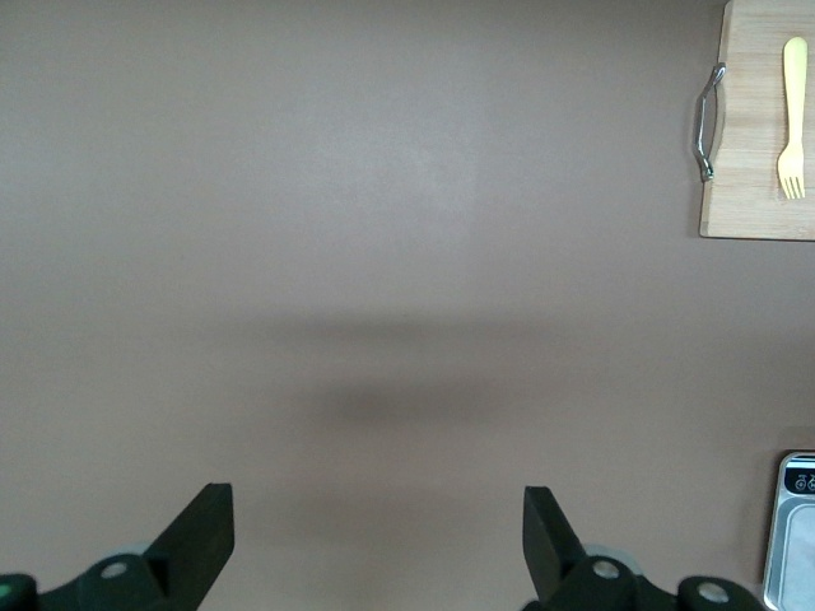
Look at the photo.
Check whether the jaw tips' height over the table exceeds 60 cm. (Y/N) N
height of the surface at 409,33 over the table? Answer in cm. It's 0.0 cm up.
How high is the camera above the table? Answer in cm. The camera is at 54.3 cm.
